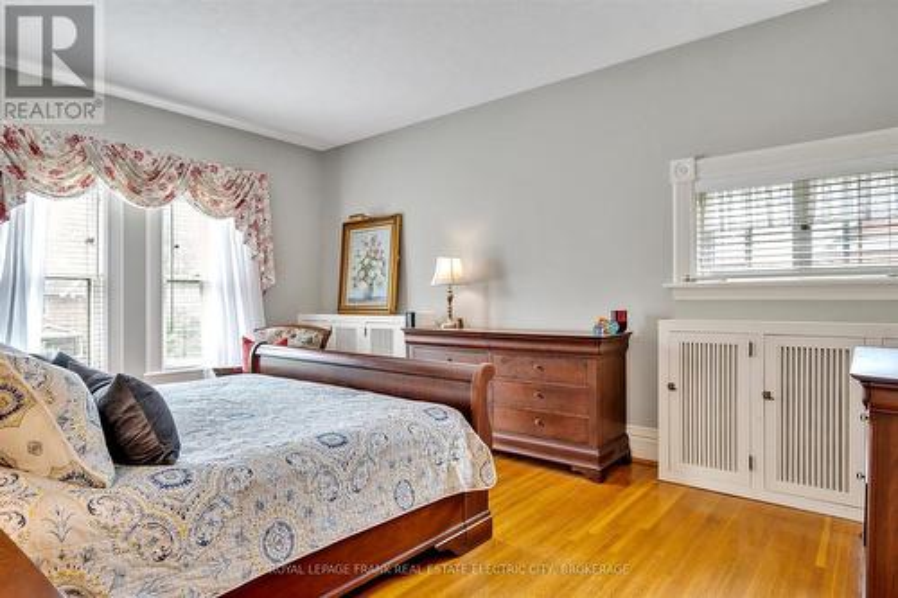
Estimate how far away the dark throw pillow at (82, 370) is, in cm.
184.6
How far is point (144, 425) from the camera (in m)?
1.56
